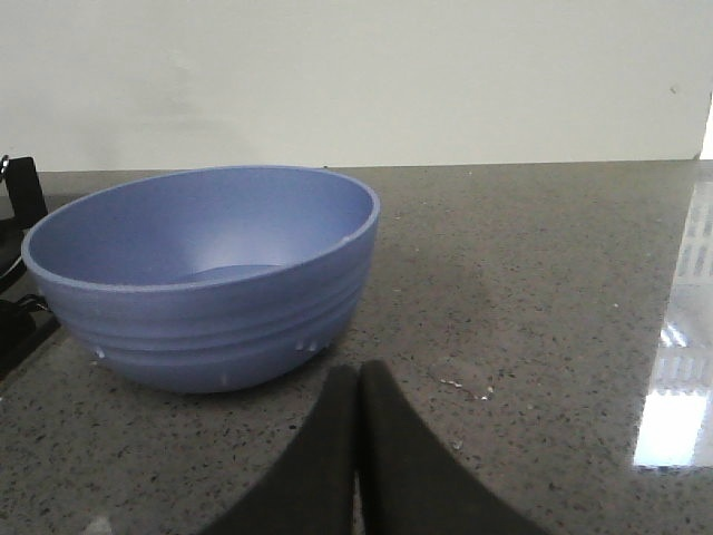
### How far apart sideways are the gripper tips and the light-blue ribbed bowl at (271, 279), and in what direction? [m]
left: 0.030

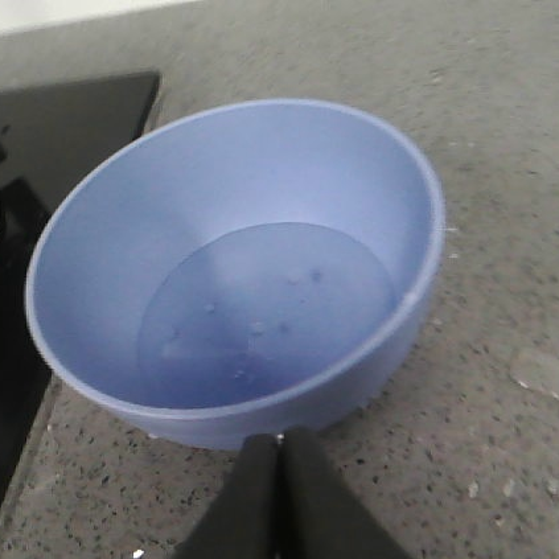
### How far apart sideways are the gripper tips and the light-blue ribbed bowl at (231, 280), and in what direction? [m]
left: 0.021

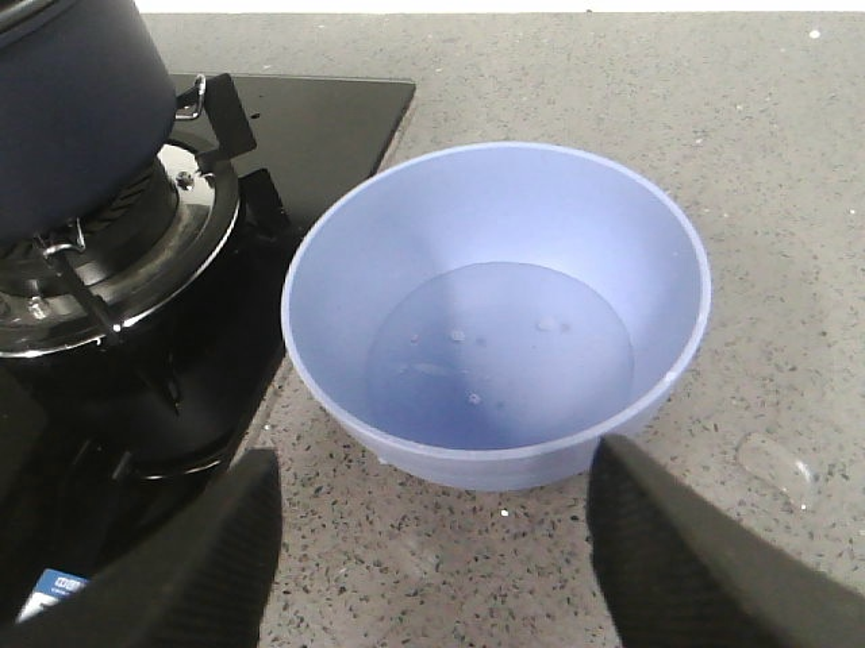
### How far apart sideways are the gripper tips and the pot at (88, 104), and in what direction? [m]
left: 0.143

